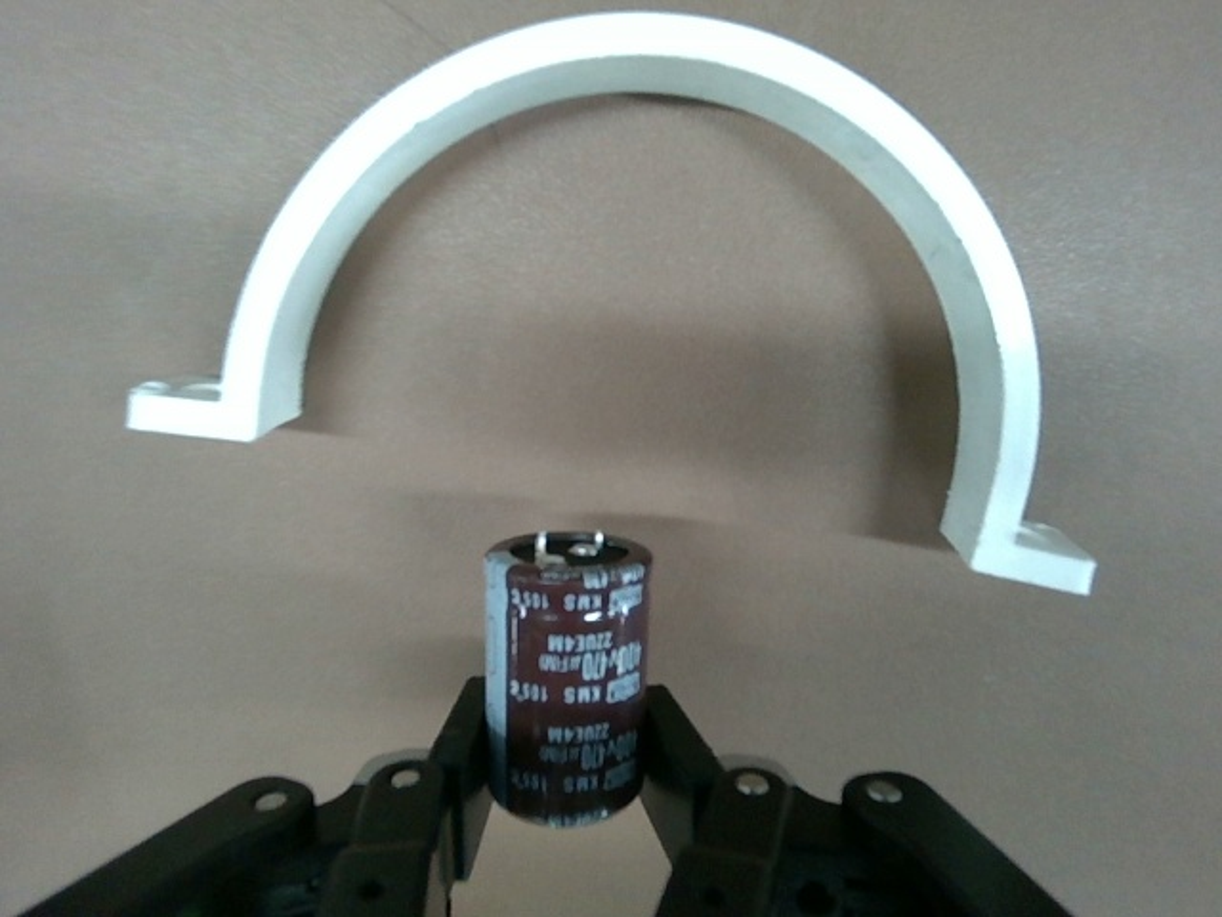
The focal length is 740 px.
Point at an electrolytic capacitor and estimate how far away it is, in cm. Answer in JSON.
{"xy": [568, 669], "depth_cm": 12.3}
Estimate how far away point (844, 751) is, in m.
0.191
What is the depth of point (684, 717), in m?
0.142
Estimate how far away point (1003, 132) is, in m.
0.155
